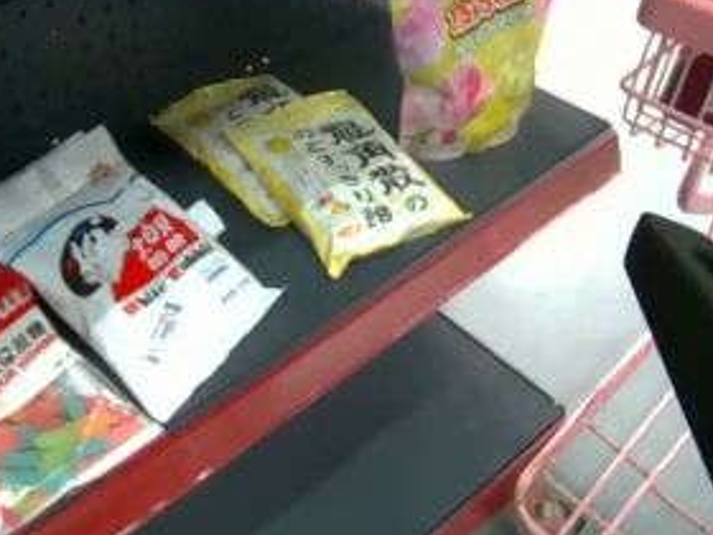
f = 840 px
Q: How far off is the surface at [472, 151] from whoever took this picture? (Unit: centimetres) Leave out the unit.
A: 70.8
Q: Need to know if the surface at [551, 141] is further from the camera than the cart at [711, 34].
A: Yes
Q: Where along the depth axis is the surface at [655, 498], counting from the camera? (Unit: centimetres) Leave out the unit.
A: 100.2
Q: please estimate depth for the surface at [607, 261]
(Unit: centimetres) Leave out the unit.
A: 129.3
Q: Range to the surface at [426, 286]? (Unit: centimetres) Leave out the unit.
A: 62.8
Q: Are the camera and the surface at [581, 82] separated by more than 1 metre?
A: Yes
